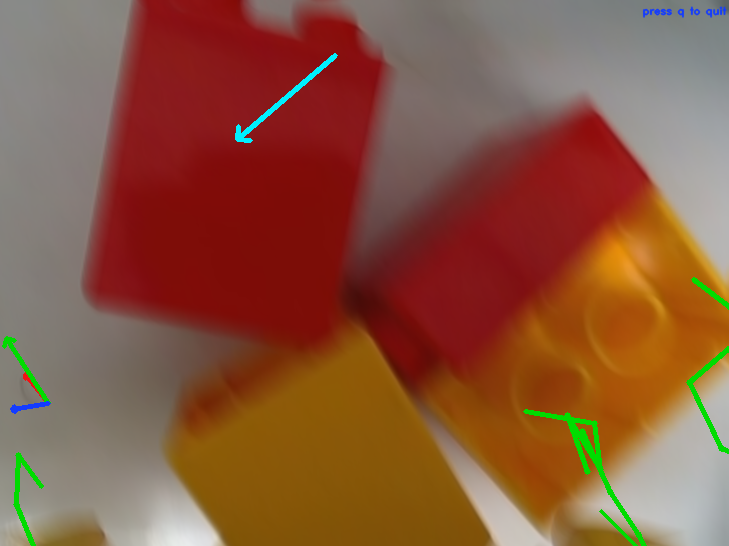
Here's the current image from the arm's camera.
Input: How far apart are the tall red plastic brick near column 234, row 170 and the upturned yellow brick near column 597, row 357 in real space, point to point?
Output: 64 millimeters
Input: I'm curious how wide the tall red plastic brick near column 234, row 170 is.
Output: 31 millimeters
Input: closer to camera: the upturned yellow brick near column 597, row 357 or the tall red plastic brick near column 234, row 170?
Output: the tall red plastic brick
